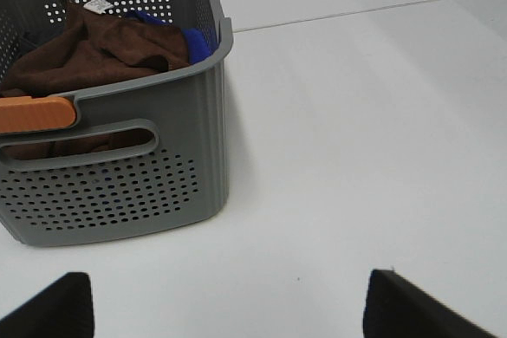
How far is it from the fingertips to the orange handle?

Around 0.235 m, I'd say.

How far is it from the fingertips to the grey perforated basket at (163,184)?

Around 0.276 m, I'd say.

